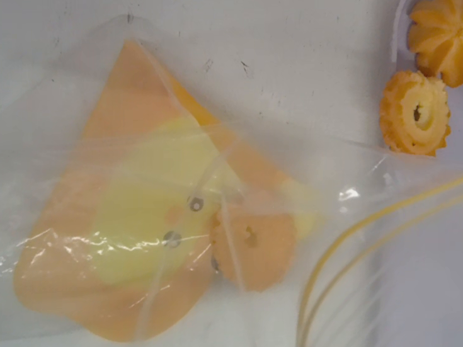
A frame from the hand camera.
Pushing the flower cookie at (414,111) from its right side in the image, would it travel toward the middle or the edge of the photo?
The middle.
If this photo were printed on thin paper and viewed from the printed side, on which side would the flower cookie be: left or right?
Right.
